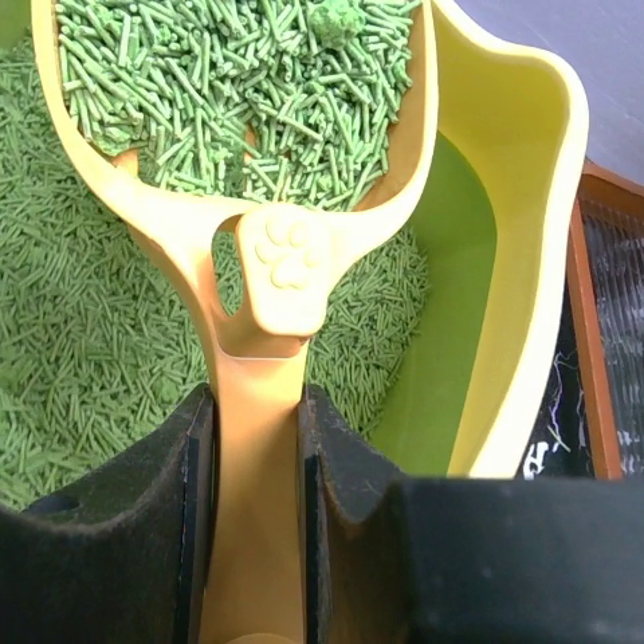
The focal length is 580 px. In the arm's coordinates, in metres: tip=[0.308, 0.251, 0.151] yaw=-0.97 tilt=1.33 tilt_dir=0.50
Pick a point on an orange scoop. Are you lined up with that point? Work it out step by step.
Orange scoop: at (289, 262)
Spot straight below the gripper: (257, 396)
Offset right in the image ≈ -0.010 m (measured parallel to the ground, though from here the point appears right of the landing spot)
Offset up in the image ≈ 0.013 m
Image right, in the arm's axes = (cos(yaw), sin(yaw)) = (cos(-0.97), sin(-0.97)) = (0.565, -0.825)
Image up, in the arm's axes = (-sin(yaw), cos(yaw)) = (0.825, 0.565)
Move = offset right × image right + offset up × image up = -0.010 × (0.565, -0.825) + 0.013 × (0.825, 0.565) = (0.005, 0.016) m
Goal = tip + move = (0.308, 0.251) + (0.005, 0.016) = (0.313, 0.267) m
Length of the move = √(0.005² + 0.016²) = 0.017 m
Lined up (within 0.02 m)? 0.017 < 0.02, so yes
